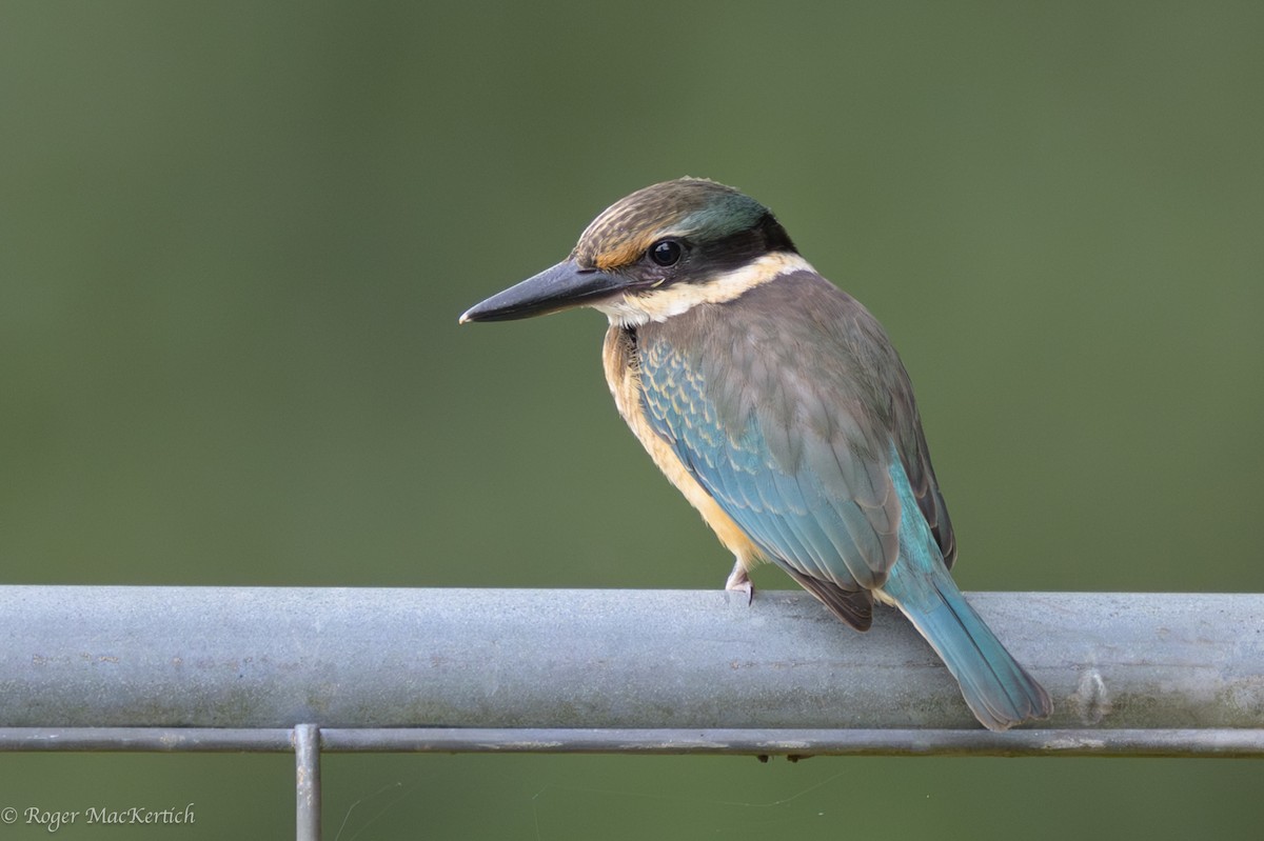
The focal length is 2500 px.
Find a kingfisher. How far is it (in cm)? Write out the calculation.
Position in the image: (773, 416)
Edges: (607, 208), (1026, 719)
Apparent size = sqrt((1026 - 607)^2 + (719 - 208)^2) = 661 px
Real size: about 16.6 cm
Distance from the camera = focal length * real size / apparent size = 2500 * 16.6 / 661 = 62.8 cm
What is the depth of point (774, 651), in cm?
46.6
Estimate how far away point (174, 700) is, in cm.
45.1
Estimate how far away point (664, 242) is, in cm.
65.8
